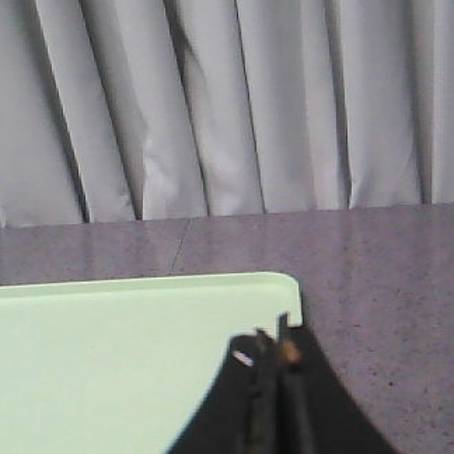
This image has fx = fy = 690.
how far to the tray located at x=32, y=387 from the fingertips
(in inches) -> around 17.2 inches
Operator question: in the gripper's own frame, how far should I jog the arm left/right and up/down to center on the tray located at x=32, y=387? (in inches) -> 6.7 inches left, then 9.3 inches down
